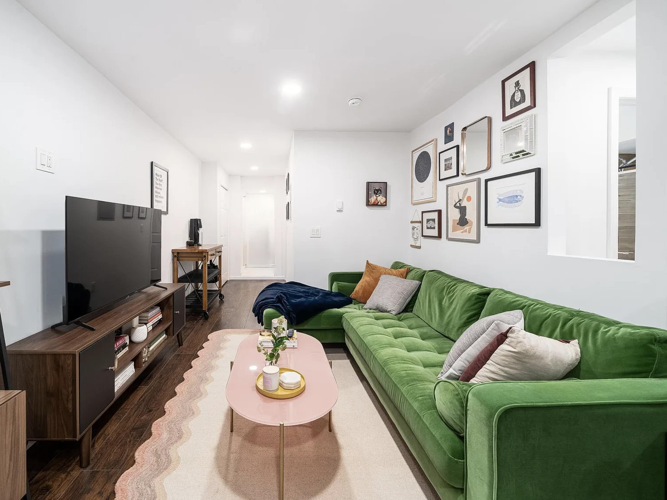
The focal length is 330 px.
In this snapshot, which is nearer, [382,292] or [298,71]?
[298,71]

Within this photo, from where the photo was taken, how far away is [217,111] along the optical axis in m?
3.38

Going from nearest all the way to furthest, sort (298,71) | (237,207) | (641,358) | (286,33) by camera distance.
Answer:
(641,358)
(286,33)
(298,71)
(237,207)

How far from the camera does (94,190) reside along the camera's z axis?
2560 mm

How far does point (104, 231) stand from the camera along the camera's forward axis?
223 cm

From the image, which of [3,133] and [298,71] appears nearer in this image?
[3,133]

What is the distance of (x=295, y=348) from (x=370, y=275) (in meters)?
1.58

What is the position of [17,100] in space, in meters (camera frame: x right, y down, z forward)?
(-1.73, -0.82, 1.80)

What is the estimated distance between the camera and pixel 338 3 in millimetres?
1760

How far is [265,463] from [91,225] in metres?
1.77

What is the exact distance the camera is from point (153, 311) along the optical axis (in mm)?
2791

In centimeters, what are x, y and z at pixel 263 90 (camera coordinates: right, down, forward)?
(-60, -138, 286)

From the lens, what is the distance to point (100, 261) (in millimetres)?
2174

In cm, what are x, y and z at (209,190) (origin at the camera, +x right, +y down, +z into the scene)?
(-225, -108, 597)

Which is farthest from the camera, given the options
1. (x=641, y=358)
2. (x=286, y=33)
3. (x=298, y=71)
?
(x=298, y=71)

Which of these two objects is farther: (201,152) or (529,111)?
(201,152)

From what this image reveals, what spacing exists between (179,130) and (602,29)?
408 centimetres

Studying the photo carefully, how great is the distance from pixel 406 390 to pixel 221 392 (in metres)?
1.44

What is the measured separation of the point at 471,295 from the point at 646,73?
1.46 metres

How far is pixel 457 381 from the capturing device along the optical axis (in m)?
1.36

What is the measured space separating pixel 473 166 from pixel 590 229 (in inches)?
40.7

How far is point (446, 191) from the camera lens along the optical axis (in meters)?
3.31

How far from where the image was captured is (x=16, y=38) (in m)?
1.78
